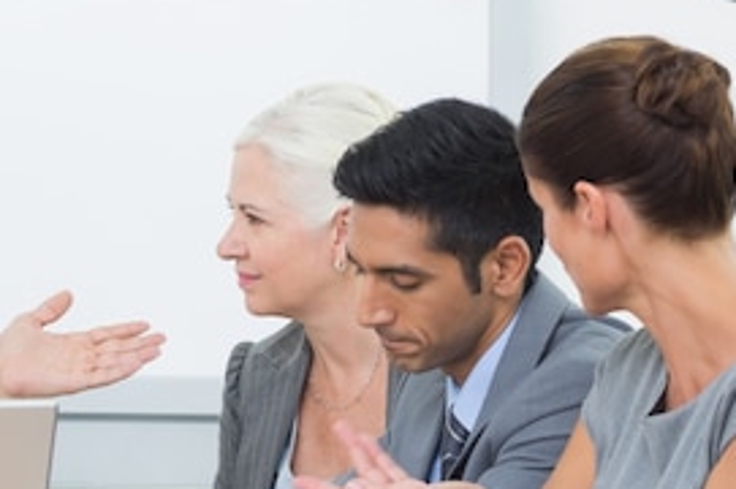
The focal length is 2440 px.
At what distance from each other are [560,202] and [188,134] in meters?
2.18

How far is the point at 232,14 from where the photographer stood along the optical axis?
15.5ft

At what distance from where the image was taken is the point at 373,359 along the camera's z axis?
364 cm

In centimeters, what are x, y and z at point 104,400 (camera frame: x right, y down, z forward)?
(-51, 30, 471)

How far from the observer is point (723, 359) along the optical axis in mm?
2555

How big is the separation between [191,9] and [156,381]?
72 centimetres

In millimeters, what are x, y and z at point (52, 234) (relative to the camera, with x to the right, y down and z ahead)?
(-609, -19, 4699)

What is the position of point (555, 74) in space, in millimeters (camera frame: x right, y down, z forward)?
(199, -180, 2622)

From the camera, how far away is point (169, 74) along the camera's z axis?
4712mm

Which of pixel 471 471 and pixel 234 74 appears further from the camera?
pixel 234 74

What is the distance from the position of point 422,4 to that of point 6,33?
0.80 metres

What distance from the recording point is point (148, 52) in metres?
4.71

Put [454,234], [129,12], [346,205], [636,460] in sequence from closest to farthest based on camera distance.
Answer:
[636,460] < [454,234] < [346,205] < [129,12]

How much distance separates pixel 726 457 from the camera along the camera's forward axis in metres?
2.38

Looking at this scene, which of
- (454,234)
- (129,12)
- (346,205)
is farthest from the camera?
(129,12)

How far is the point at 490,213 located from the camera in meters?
3.07

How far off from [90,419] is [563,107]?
2.32 m

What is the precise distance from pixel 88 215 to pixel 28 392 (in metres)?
1.39

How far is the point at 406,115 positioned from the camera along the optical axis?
3148mm

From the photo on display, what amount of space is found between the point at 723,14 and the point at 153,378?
52.4 inches

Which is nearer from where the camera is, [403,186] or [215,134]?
[403,186]

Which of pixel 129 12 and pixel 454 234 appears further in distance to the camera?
pixel 129 12

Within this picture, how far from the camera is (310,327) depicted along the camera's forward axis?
3.64 meters
